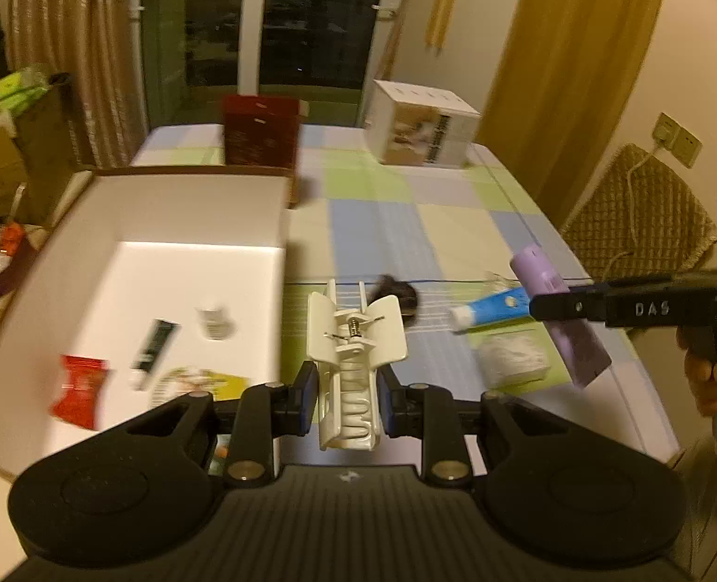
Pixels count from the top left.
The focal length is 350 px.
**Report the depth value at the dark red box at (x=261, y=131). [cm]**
37.8

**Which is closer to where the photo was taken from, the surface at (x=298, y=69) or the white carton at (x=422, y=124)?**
white carton at (x=422, y=124)

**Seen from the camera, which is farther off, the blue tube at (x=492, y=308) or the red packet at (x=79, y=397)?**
blue tube

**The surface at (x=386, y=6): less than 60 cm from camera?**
no

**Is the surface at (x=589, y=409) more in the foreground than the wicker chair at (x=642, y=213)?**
yes

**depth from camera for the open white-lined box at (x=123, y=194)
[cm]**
32.3

